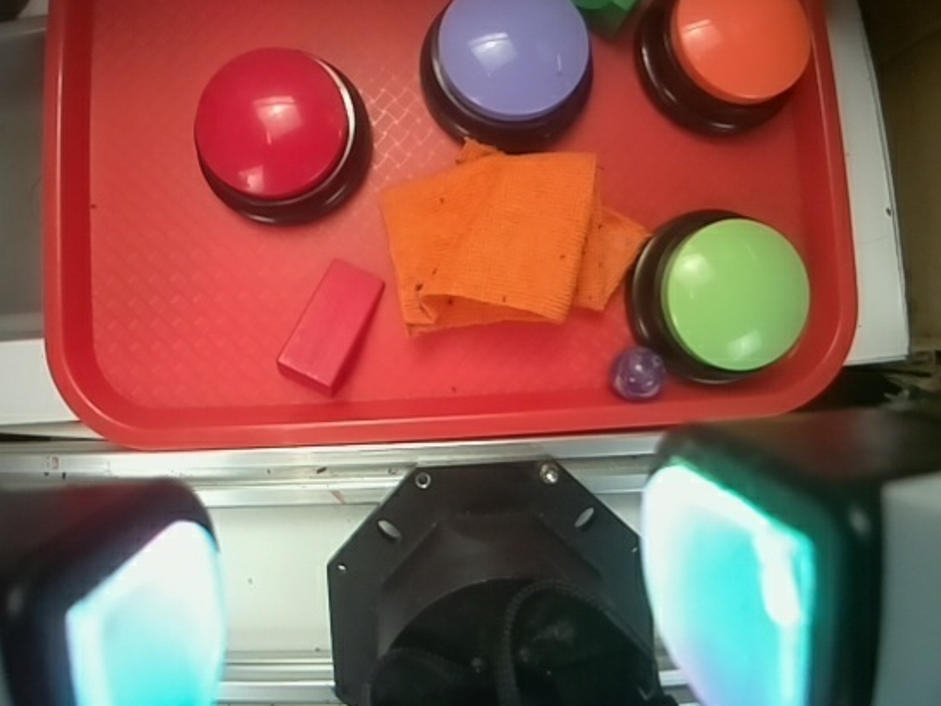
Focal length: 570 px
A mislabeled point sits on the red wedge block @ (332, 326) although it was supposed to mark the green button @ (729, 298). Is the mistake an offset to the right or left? Left.
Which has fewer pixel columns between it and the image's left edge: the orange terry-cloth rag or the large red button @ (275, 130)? The large red button.
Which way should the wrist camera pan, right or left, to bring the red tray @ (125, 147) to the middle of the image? Left.
